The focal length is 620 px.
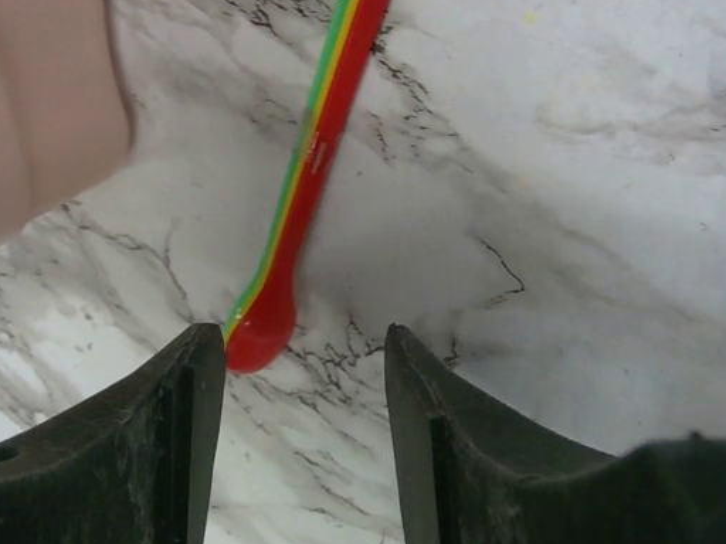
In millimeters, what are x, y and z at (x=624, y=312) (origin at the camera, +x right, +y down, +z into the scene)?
(54, 8, 130)

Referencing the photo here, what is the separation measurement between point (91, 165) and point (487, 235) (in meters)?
0.10

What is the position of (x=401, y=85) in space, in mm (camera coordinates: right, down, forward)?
(8, -40, 133)

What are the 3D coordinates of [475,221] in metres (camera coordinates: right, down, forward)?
(0.025, -0.011, 0.137)

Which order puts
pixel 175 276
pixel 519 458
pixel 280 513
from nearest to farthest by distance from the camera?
pixel 519 458
pixel 175 276
pixel 280 513

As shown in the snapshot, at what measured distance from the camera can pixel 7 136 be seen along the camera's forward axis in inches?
5.20

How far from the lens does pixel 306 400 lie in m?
0.18

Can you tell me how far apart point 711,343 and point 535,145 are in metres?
0.05

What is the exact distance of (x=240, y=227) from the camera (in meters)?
0.17

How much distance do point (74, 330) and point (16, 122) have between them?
0.12 metres

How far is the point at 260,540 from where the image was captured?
8.91 inches

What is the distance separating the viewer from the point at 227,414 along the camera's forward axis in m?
0.21

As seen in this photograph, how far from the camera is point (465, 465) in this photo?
6.9cm

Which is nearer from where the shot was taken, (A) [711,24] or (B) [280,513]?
(A) [711,24]

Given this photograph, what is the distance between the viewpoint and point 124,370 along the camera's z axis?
0.23 meters

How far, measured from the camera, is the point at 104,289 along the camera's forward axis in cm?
21.3

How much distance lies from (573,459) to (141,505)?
5.6cm

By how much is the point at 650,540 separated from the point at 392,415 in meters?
0.10

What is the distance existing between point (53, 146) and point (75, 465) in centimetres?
10.4

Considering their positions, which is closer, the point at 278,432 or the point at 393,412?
the point at 393,412

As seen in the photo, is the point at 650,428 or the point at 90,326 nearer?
the point at 650,428

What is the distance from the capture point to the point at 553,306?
13.7 cm

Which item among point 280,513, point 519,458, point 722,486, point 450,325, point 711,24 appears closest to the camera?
point 722,486
